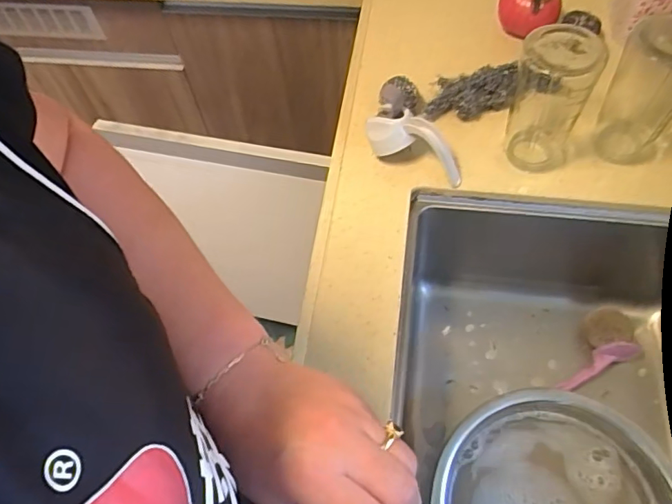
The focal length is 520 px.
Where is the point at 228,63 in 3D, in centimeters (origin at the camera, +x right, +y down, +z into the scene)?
(-23.1, -40.5, 112.3)

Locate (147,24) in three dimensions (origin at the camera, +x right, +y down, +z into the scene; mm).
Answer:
(-386, -466, 1069)

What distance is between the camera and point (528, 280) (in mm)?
783

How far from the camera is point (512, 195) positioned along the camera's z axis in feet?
2.139

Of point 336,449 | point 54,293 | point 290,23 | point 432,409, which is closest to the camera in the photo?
point 54,293

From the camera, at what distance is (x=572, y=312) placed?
0.780 m

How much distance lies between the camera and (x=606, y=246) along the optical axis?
0.722m

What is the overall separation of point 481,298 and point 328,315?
0.326m

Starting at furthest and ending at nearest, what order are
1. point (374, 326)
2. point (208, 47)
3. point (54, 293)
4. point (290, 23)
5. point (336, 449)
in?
point (208, 47), point (290, 23), point (374, 326), point (336, 449), point (54, 293)

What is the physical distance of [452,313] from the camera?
800 millimetres

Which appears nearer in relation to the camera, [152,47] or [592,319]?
[592,319]

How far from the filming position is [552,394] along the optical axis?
2.120 feet

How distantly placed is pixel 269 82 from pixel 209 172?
410 millimetres

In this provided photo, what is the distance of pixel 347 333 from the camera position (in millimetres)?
570

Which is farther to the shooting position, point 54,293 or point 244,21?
point 244,21

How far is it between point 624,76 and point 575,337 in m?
0.361

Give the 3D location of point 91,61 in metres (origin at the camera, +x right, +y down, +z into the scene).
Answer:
(-0.541, -0.422, 1.152)

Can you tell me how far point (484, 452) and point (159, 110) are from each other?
103.0 cm

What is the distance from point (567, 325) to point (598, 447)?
0.189 meters

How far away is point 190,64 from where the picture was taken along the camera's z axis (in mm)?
1143

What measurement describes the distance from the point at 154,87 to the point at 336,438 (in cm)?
113.3

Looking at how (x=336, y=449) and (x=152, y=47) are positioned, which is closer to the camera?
(x=336, y=449)

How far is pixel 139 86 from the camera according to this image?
3.921 feet
